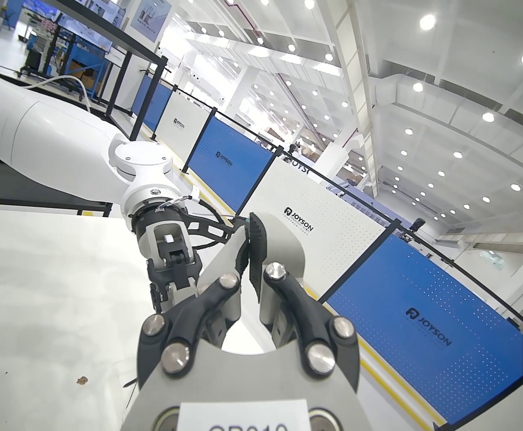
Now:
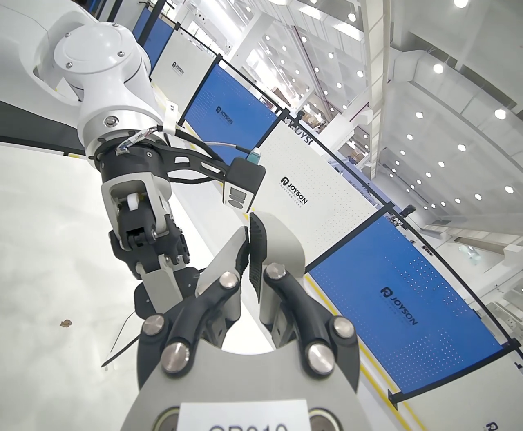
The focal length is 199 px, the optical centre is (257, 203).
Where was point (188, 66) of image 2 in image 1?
[187, 121]
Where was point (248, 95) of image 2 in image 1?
[243, 139]
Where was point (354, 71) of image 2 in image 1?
[339, 102]
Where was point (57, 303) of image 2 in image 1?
[75, 358]
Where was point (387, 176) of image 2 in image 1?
[390, 193]
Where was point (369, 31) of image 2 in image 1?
[346, 66]
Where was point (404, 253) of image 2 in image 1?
[422, 269]
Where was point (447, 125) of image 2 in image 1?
[438, 136]
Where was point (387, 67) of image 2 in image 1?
[369, 94]
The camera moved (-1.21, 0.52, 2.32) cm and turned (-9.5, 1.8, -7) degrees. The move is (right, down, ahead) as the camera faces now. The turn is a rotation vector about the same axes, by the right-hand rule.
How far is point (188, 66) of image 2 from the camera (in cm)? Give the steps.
Same point in image 1: (187, 121)
Lens distortion: small
Without the rotation = (187, 121) rotated by (9.5, -1.8, 7) degrees = (187, 68)
Shift in y = 68 - 66 = 2 px, too small to triangulate
Estimated depth ~ 155.2 cm
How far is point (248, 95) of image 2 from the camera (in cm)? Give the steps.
Same point in image 1: (243, 139)
Lens distortion: small
Without the rotation = (243, 139) rotated by (9.5, -1.8, 7) degrees = (246, 98)
Shift in y = 98 - 95 = 3 px, too small to triangulate
Estimated depth ~ 143.9 cm
